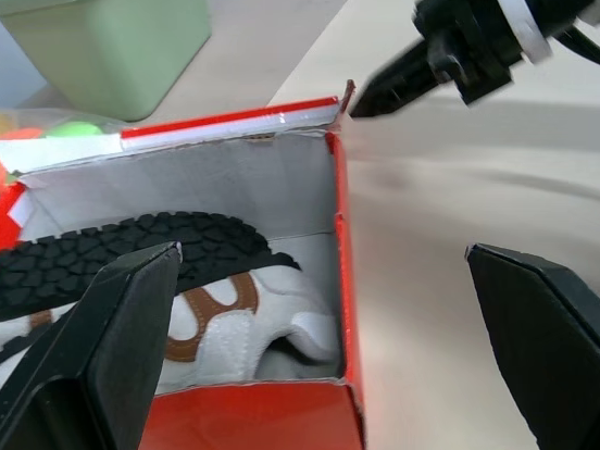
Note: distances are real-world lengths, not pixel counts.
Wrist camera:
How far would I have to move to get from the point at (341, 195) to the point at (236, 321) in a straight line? 77 mm
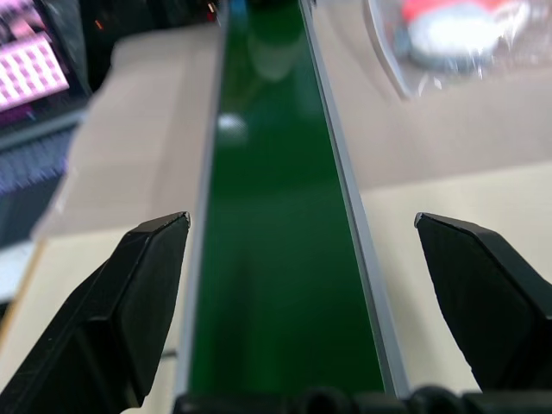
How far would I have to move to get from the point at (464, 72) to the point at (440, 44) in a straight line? 35 mm
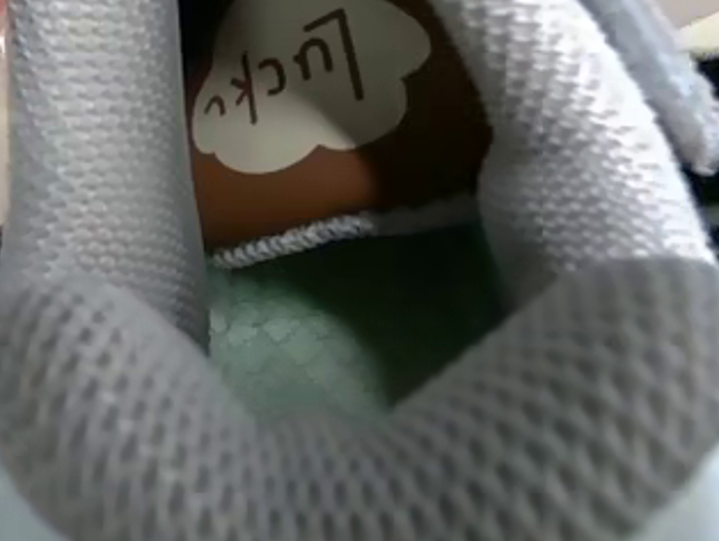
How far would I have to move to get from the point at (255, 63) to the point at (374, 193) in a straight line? 15 mm
